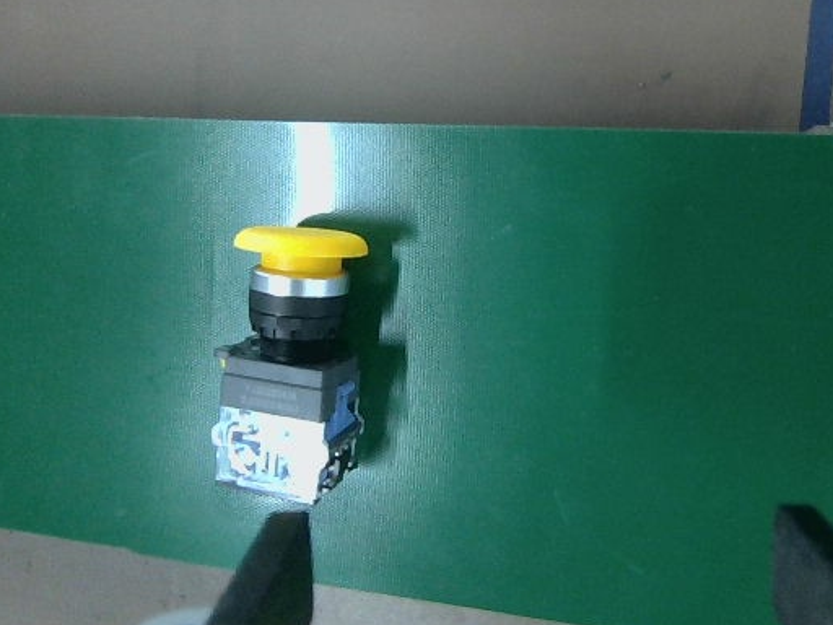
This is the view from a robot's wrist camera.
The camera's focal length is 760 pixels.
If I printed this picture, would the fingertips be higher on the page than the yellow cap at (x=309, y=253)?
No.
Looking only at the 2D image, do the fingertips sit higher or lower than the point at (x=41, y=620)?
In the 2D image, the fingertips appear higher than the point at (x=41, y=620).
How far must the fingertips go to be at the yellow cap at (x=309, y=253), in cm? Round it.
11 cm in a straight line.
